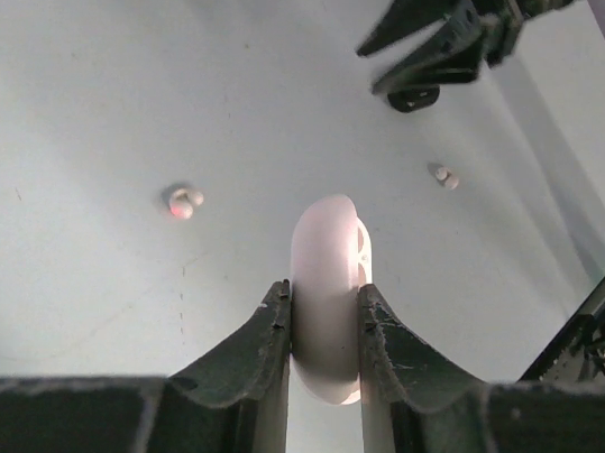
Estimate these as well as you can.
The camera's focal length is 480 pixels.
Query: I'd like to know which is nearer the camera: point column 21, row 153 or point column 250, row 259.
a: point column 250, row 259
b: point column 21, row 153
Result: b: point column 21, row 153
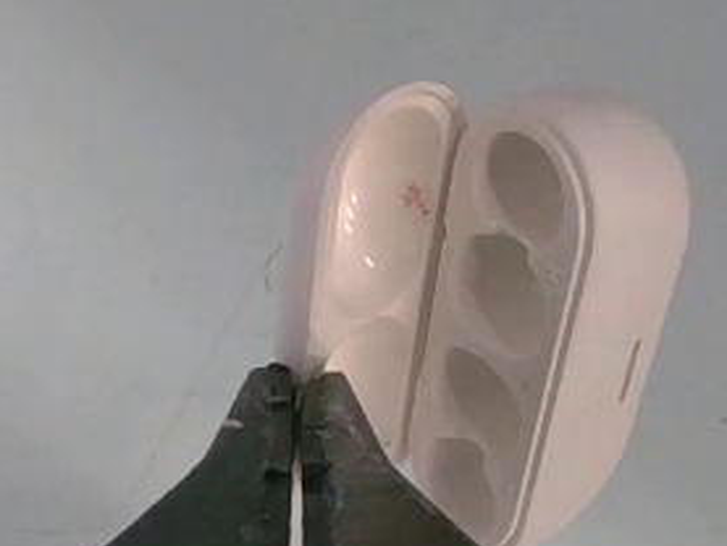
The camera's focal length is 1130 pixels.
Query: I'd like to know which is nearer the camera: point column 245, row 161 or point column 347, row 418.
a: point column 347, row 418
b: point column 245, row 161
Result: a: point column 347, row 418
